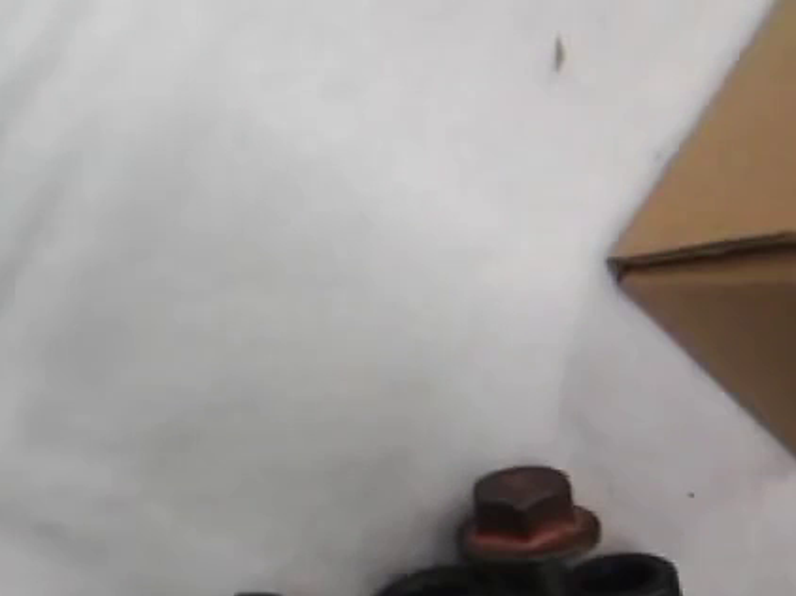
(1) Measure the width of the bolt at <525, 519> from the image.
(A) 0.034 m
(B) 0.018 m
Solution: B
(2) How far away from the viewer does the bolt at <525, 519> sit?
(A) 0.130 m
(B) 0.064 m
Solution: A
